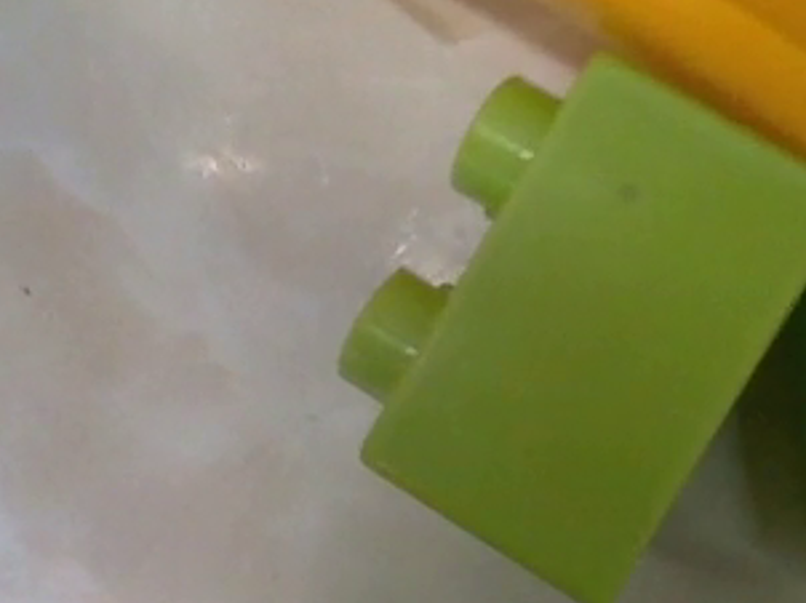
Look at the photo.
**Question:** Set the gripper width for the lime green plastic brick at (553, 390): how wide is it?
(A) 2 cm
(B) 3 cm
**Answer:** (A) 2 cm

**Question:** I'd like the real length of the lime green plastic brick at (553, 390), please.
**Answer:** 3 cm

**Question:** Along the viewing direction, how far away is the lime green plastic brick at (553, 390)?
(A) 2 cm
(B) 3 cm
(C) 7 cm
**Answer:** (C) 7 cm

